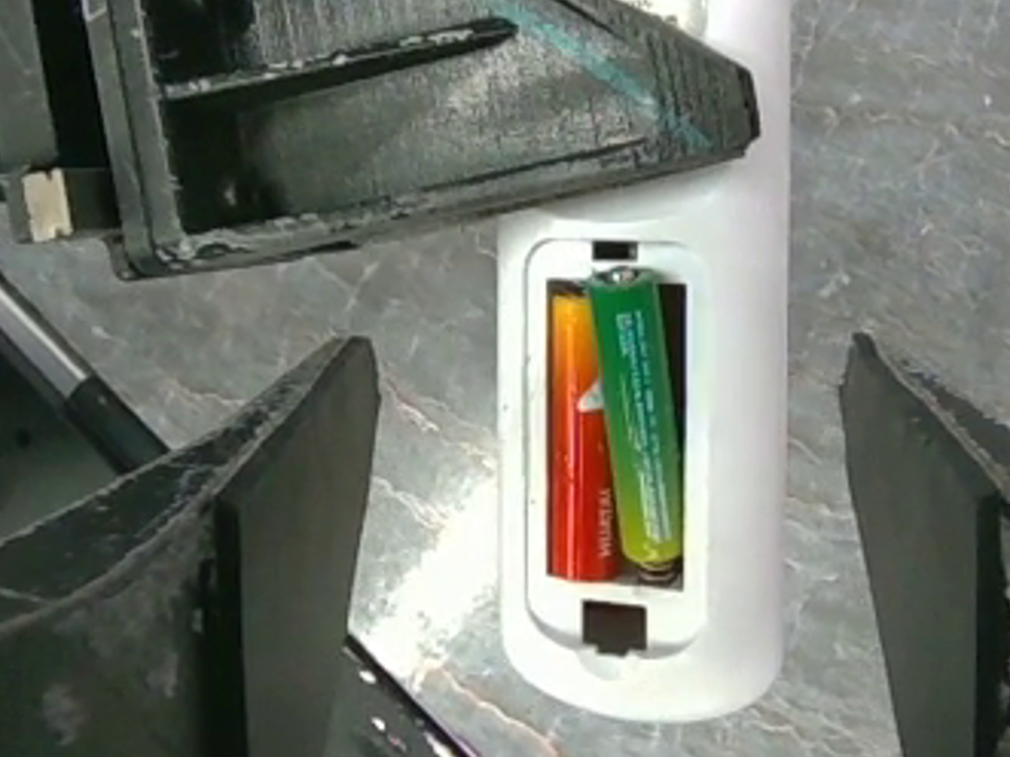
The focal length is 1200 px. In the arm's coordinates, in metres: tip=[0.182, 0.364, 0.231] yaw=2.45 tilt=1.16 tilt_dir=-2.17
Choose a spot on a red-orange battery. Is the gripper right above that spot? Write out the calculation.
Red-orange battery: pixel (575, 450)
Where the gripper would land: (641, 389)
Offset right in the image ~ -0.011 m
Offset up in the image ~ -0.008 m
Image right, in the arm's axes = (cos(yaw), sin(yaw)) = (cos(2.45), sin(2.45)) = (-0.770, 0.638)
Image up, in the arm's axes = (-sin(yaw), cos(yaw)) = (-0.638, -0.770)
Move = offset right * image right + offset up * image up = -0.011 * (-0.770, 0.638) + (-0.008) * (-0.638, -0.770) = (0.014, -0.001) m
Goal = tip + move = (0.182, 0.364) + (0.014, -0.001) = (0.196, 0.363) m
Length of the move = sqrt(0.014**2 + (-0.001)**2) = 0.014 m
Lined up (within 0.02 m)? 0.014 < 0.02, so yes
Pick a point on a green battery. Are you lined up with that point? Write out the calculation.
Green battery: pixel (639, 419)
Where the gripper would land: (641, 389)
Offset right in the image ~ 0.000 m
Offset up in the image ~ -0.004 m
Image right, in the arm's axes = (cos(yaw), sin(yaw)) = (cos(2.45), sin(2.45)) = (-0.770, 0.638)
Image up, in the arm's axes = (-sin(yaw), cos(yaw)) = (-0.638, -0.770)
Move = offset right * image right + offset up * image up = 0.000 * (-0.770, 0.638) + (-0.004) * (-0.638, -0.770) = (0.003, 0.003) m
Goal = tip + move = (0.182, 0.364) + (0.003, 0.003) = (0.185, 0.367) m
Length of the move = sqrt(0.003**2 + 0.003**2) = 0.004 m
Lined up (within 0.02 m)? 0.004 < 0.02, so yes
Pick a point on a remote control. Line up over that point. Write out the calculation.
Remote control: pixel (727, 38)
Where the gripper would land: (641, 389)
Offset right in the image ~ 0.015 m
Offset up in the image ~ 0.048 m
Image right, in the arm's axes = (cos(yaw), sin(yaw)) = (cos(2.45), sin(2.45)) = (-0.770, 0.638)
Image up, in the arm's axes = (-sin(yaw), cos(yaw)) = (-0.638, -0.770)
Move = offset right * image right + offset up * image up = 0.015 * (-0.770, 0.638) + 0.048 * (-0.638, -0.770) = (-0.042, -0.027) m
Goal = tip + move = (0.182, 0.364) + (-0.042, -0.027) = (0.140, 0.337) m
Length of the move = sqrt((-0.042)**2 + (-0.027)**2) = 0.050 m
Lined up before moving (within 0.02 m)? 0.050 >= 0.02, so no
